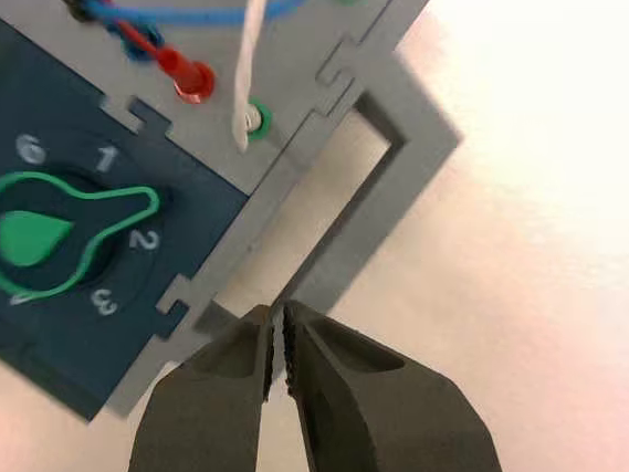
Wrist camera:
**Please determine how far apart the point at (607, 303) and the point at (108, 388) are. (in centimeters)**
25.1 cm

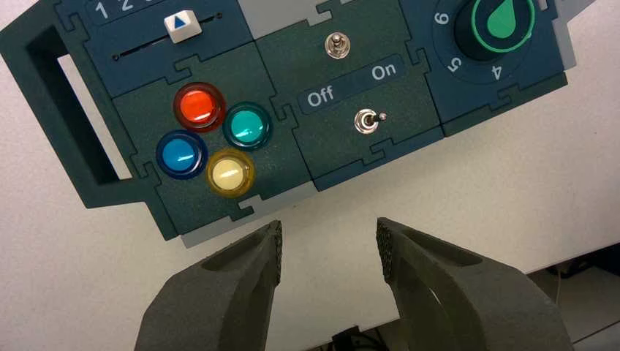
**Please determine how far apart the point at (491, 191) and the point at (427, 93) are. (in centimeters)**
17.0 cm

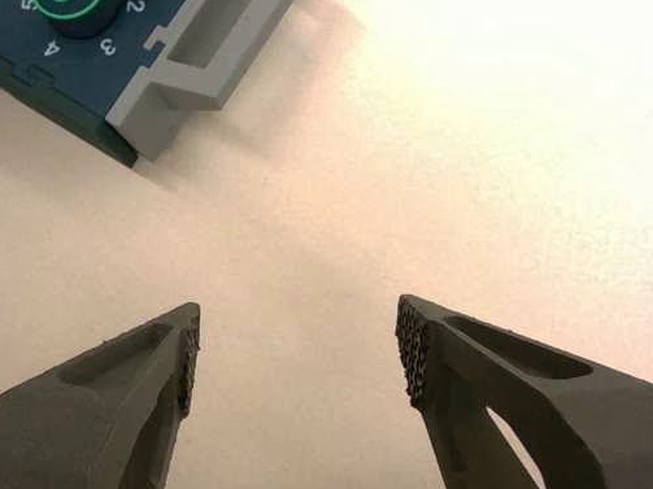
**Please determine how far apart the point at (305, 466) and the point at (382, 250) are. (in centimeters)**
14.6 cm

